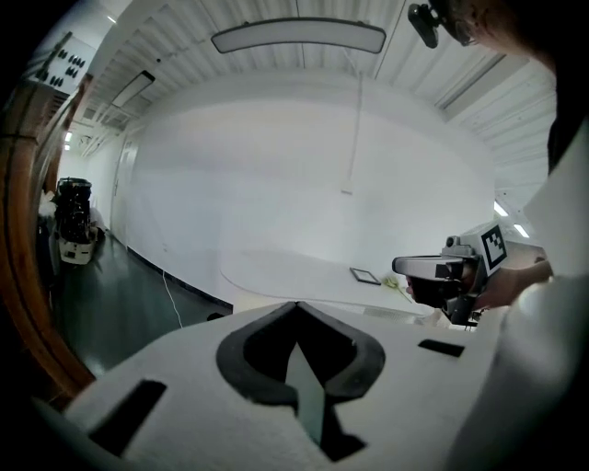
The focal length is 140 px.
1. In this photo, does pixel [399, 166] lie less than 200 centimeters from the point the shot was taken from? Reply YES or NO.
YES
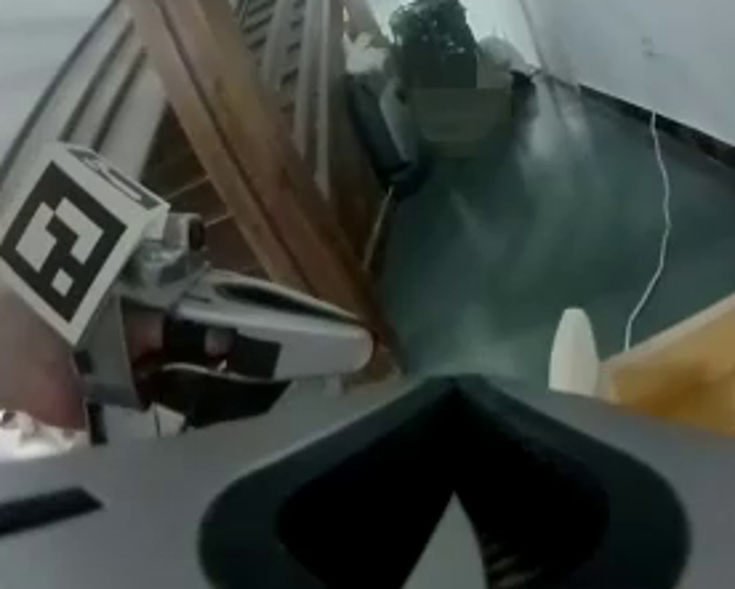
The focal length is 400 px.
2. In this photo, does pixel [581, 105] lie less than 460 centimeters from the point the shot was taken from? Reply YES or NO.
YES
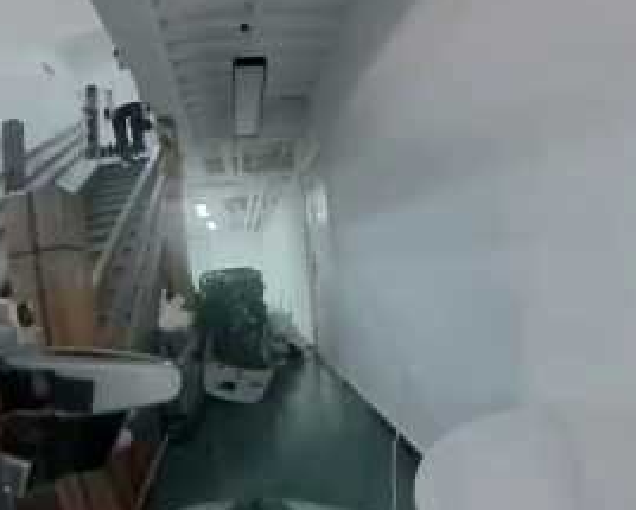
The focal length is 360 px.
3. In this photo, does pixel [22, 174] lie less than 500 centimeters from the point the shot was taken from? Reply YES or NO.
YES
